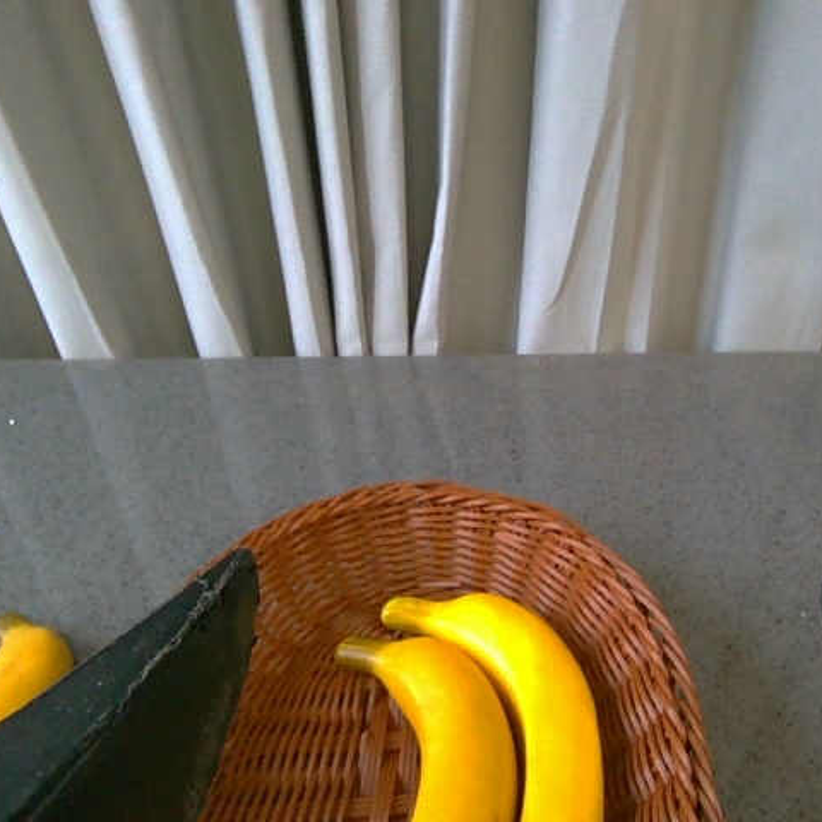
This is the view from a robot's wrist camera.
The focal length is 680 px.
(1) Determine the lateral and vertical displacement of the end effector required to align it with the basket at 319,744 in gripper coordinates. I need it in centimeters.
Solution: left 8.6 / down 22.2
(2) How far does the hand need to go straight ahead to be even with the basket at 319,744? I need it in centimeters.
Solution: 12.3
